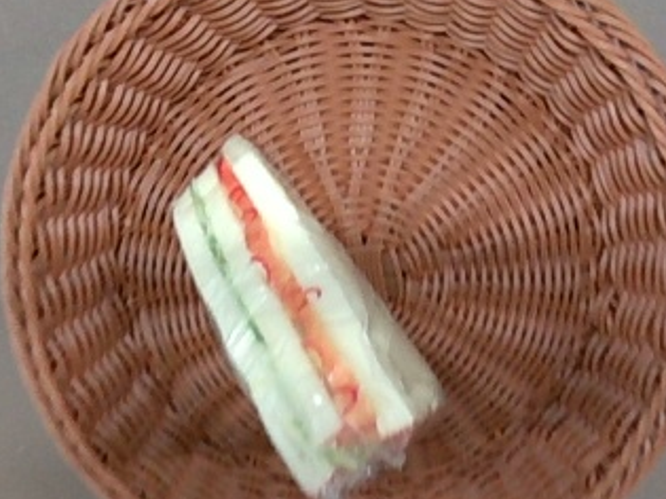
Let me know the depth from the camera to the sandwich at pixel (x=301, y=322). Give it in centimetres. 29.4 centimetres
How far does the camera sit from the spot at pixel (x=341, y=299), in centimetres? 29.4 centimetres
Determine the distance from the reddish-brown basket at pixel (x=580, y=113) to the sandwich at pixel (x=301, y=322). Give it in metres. 0.151 metres
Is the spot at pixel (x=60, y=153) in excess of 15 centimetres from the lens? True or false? True
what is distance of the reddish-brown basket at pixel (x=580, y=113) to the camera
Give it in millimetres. 347 millimetres
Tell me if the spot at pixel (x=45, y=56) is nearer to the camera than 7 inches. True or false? False
